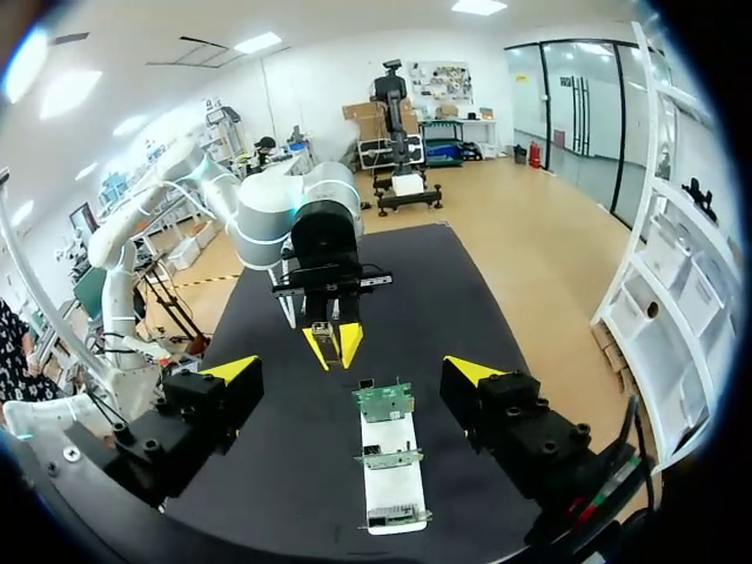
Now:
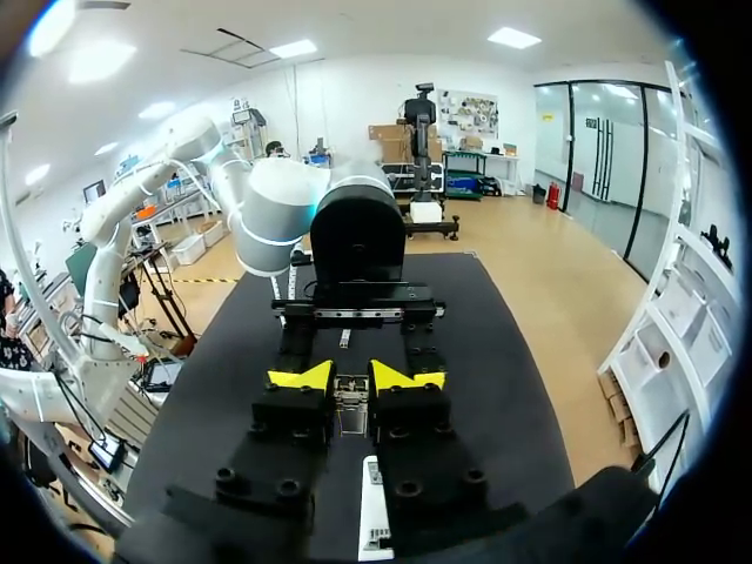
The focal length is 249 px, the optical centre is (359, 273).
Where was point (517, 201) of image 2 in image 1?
[499, 163]
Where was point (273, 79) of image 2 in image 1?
[241, 74]
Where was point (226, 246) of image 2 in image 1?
[219, 244]
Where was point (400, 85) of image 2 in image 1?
[370, 62]
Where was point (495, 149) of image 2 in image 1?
[471, 115]
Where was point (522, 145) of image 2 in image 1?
[498, 108]
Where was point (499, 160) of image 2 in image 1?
[477, 125]
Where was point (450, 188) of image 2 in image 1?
[430, 157]
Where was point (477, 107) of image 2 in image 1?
[449, 75]
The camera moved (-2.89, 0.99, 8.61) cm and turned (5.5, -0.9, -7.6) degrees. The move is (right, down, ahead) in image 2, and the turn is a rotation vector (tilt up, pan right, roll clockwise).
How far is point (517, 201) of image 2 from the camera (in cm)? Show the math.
Match in image 1: (499, 163)
Lens distortion: too large to triangulate
Estimated depth ≈ 325.9 cm
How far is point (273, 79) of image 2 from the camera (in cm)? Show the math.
Match in image 1: (241, 74)
Lens distortion: too large to triangulate
Estimated depth ≈ 275.8 cm
